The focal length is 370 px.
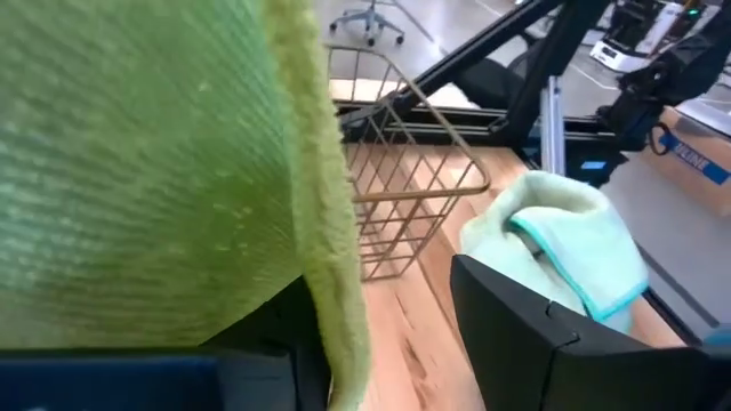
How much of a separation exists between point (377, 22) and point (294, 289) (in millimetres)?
3290

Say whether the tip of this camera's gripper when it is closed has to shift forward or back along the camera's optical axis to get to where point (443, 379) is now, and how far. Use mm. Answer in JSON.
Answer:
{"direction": "forward", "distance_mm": 138}

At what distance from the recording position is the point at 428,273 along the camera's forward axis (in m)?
0.310

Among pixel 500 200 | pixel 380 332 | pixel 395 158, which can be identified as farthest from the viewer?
pixel 395 158

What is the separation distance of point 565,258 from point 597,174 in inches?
15.68

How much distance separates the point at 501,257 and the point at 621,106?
469mm

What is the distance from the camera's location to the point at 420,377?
0.803ft

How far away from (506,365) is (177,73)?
0.083 metres

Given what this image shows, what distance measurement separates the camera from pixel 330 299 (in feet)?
0.226

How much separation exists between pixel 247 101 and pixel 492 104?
50.5cm

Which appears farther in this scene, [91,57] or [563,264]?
[563,264]

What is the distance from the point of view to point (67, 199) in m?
0.064

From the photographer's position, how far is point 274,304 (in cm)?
7.2

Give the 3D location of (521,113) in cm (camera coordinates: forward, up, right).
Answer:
(48.1, 12.4, 20.0)

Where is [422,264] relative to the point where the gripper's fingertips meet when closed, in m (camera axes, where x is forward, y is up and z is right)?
(0.207, -0.028, 0.036)

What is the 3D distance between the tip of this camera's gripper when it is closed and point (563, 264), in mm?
209

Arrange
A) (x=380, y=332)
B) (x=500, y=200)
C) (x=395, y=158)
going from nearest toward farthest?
(x=380, y=332)
(x=500, y=200)
(x=395, y=158)

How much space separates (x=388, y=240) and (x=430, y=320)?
0.078 metres

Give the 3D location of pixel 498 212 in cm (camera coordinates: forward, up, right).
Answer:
(29.4, -0.3, 10.4)

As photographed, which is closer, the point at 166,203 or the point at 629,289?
the point at 166,203

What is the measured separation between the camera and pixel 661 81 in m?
0.534

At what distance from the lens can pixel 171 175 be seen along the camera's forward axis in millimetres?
72

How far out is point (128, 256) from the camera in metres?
0.076

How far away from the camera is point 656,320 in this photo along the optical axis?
0.317m

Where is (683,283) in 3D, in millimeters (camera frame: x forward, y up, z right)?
(1694, -347, 1461)

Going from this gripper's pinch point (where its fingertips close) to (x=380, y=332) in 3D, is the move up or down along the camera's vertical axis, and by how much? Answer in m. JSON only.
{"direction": "down", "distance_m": 0.069}

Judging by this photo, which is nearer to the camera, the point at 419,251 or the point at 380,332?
the point at 380,332
